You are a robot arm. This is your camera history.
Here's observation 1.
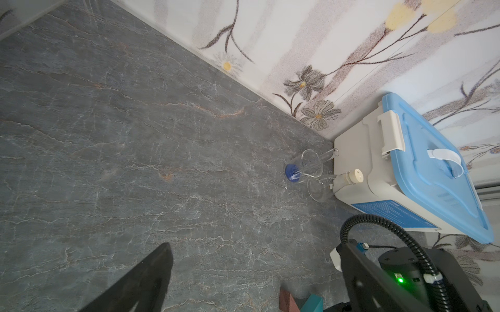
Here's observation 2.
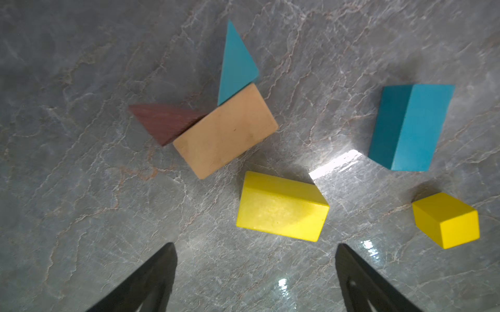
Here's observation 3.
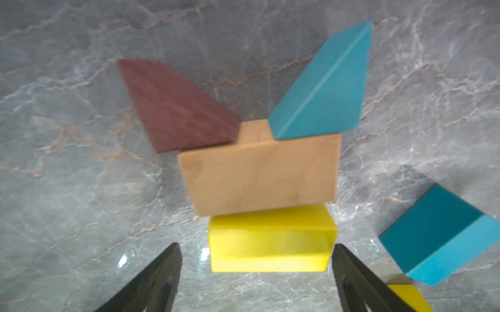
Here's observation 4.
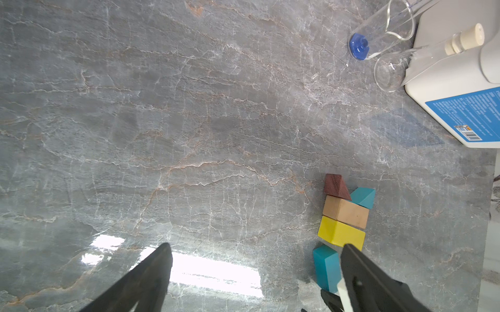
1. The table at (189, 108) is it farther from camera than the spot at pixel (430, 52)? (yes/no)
No
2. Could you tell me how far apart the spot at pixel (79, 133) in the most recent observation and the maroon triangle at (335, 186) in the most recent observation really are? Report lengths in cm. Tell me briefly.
It comes to 30.0 cm.
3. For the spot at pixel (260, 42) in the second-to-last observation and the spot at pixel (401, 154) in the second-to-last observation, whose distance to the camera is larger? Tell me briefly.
That's the spot at pixel (401, 154) in the second-to-last observation.
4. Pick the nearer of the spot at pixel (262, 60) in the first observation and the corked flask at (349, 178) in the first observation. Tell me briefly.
Closer: the corked flask at (349, 178) in the first observation
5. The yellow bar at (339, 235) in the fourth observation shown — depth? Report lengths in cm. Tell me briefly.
I'd say 24.0 cm.
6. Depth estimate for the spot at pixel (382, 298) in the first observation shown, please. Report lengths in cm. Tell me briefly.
Close to 6.2 cm.
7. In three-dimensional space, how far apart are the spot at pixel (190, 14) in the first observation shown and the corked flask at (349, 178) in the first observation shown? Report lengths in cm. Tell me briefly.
Approximately 45.9 cm.
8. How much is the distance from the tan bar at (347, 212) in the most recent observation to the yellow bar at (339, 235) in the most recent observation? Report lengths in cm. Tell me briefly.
Approximately 3.2 cm.
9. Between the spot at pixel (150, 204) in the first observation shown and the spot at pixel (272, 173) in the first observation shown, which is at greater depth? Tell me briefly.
The spot at pixel (272, 173) in the first observation shown, it's more distant.
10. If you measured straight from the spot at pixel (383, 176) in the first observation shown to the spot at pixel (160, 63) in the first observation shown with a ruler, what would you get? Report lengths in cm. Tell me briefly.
~49.2 cm
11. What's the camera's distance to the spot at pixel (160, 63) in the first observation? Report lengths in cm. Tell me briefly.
About 35.3 cm.
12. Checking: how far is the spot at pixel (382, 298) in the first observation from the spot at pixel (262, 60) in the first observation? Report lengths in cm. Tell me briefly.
Just about 44.1 cm.
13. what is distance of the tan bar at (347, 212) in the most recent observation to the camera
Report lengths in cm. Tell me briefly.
It's roughly 24.6 cm from the lens.
